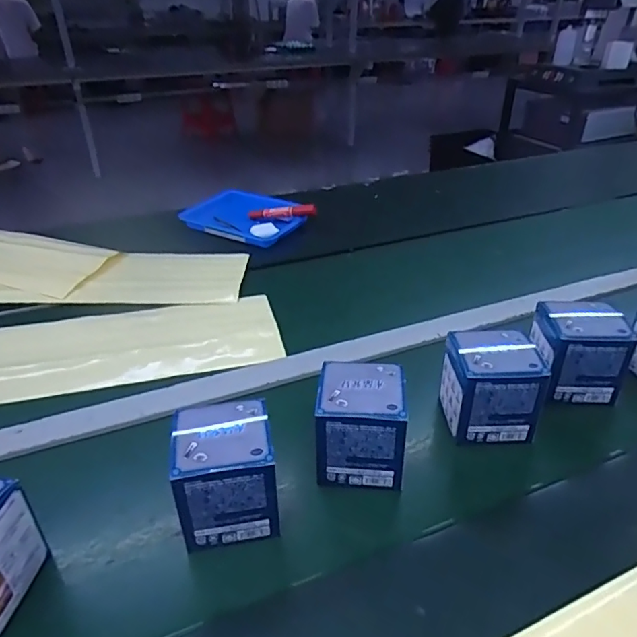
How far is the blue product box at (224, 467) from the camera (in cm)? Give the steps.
Endpoints: (224, 402), (224, 546)
Physical size ≈ 12.6 cm
Apparent size = 546 − 402 = 144 px
Focal length ≈ 510 px
Depth = focal length × physical size / apparent size = 510 × 12.6 / 144 = 44.6 cm
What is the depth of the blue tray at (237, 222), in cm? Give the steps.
Endpoints: (178, 215), (306, 218)
Physical size ≈ 26.1 cm
Apparent size = √((306 − 178)² + (218 − 215)²) = 128 px
Depth = focal length × physical size / apparent size = 510 × 26.1 / 128 = 104.0 cm
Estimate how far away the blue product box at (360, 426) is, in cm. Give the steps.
Endpoints: (360, 362), (361, 488)
Physical size ≈ 12.2 cm
Apparent size = √((361 − 360)² + (488 − 362)²) = 126 px
Depth = focal length × physical size / apparent size = 510 × 12.2 / 126 = 49.4 cm
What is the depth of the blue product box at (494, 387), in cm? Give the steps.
Endpoints: (494, 330), (494, 443)
Physical size ≈ 12.0 cm
Apparent size = 443 − 330 = 113 px
Depth = focal length × physical size / apparent size = 510 × 12.0 / 113 = 54.2 cm
